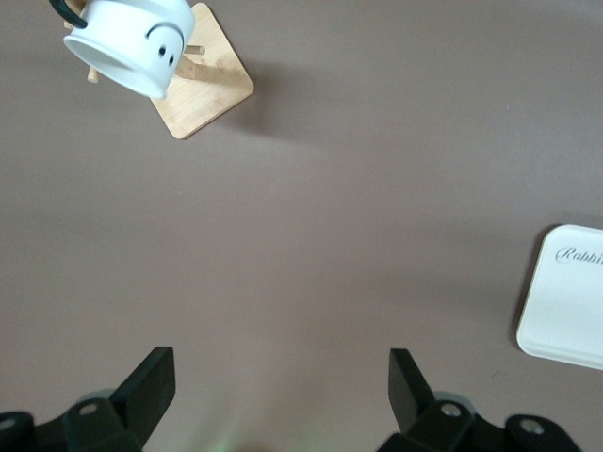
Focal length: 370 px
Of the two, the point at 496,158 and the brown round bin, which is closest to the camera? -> no brown round bin in view
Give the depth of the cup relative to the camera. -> about 302 mm
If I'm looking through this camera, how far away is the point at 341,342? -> about 642 mm
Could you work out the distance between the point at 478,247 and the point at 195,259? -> about 480 mm
